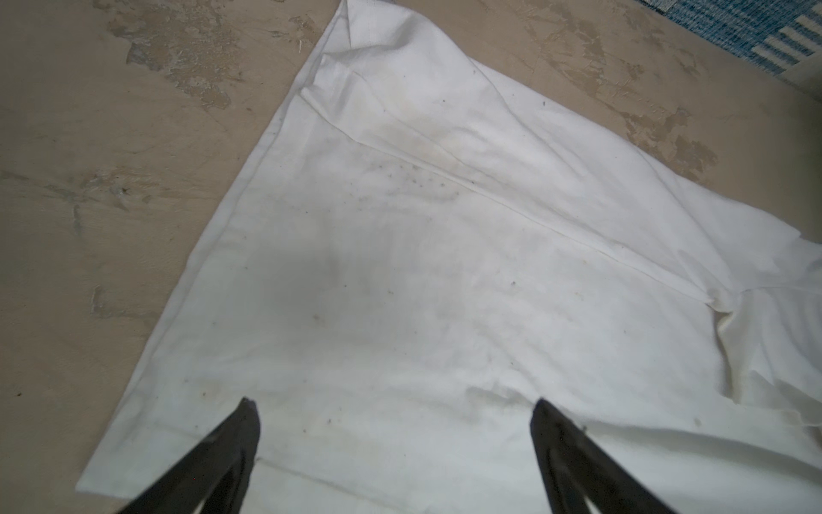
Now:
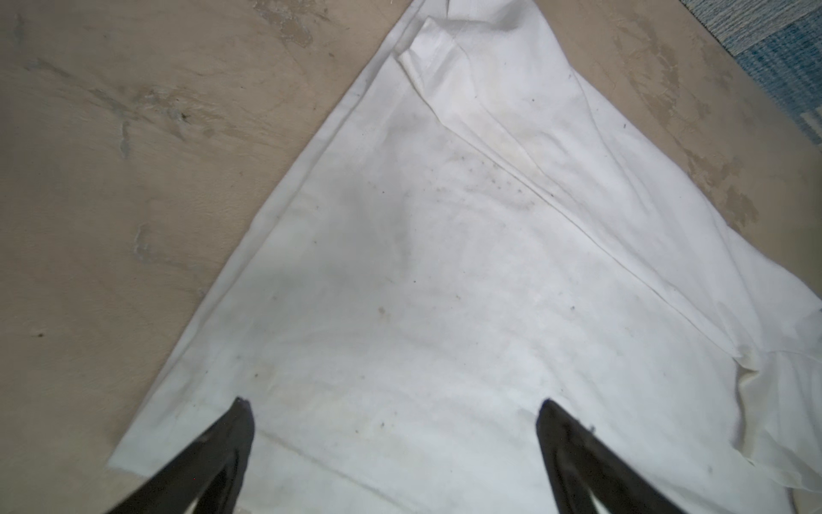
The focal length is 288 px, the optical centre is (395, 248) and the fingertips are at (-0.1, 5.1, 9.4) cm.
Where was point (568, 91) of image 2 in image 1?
[476, 84]
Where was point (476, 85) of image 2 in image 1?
[381, 101]
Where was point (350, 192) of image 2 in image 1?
[275, 218]
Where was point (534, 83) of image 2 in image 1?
[440, 86]
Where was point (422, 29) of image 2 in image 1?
[320, 65]
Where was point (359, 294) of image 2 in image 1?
[294, 307]
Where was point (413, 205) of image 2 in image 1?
[336, 218]
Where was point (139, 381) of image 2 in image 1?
[102, 418]
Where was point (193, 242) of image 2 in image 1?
[141, 293]
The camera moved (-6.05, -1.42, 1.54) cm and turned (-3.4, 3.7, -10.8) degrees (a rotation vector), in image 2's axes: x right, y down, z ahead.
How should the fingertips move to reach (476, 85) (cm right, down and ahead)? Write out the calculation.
Match in image 1: (381, 101)
Lens distortion: small
With the camera's turn undone = (381, 101) rotated by (3.4, -3.7, 10.8) degrees = (392, 77)
Parallax in x = 392 - 476 = -84 px
Pixels from centre = 392 - 395 = -3 px
Depth = (focal length * move right - pixels from centre * move ahead) / parallax = (288 * (-6.05) - (-3) * 1.54) / (-84) = (-1742.4 - (-4.62)) / (-84) = -1737.78 / (-84) = 20.7 cm
Right of the camera ≈ 5.9 cm
Down from the camera ≈ -11.0 cm
From the fingertips = (right, down, depth) - fingertips = (5.9, -11.0, 20.7) - (-0.1, 5.1, 9.4) = (6.0, -16.1, 11.3) cm
Between the fingers? no
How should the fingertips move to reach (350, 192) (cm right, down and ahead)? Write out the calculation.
Match in image 1: (275, 218)
Lens distortion: small
With the camera's turn undone = (275, 218) rotated by (3.4, -3.7, 10.8) degrees = (261, 175)
Parallax in x = 261 - 350 = -89 px
Pixels from centre = 261 - 395 = -134 px
Depth = (focal length * move right - pixels from centre * move ahead) / parallax = (288 * (-6.05) - (-134) * 1.54) / (-89) = (-1742.4 - (-206.36)) / (-89) = -1536.04 / (-89) = 17.3 cm
Right of the camera ≈ -2.6 cm
Down from the camera ≈ -3.2 cm
From the fingertips = (right, down, depth) - fingertips = (-2.6, -3.2, 17.3) - (-0.1, 5.1, 9.4) = (-2.5, -8.3, 7.9) cm
Between the fingers? no
